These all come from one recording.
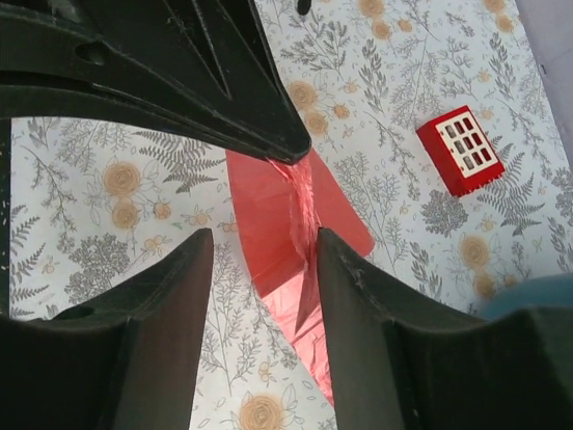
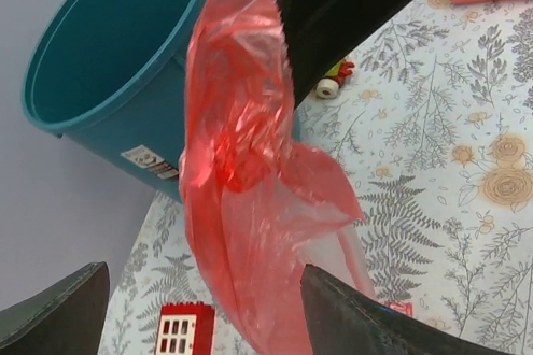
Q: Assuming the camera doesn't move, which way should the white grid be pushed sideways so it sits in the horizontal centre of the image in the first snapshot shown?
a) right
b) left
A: b
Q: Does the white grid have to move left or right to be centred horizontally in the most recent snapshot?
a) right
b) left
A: a
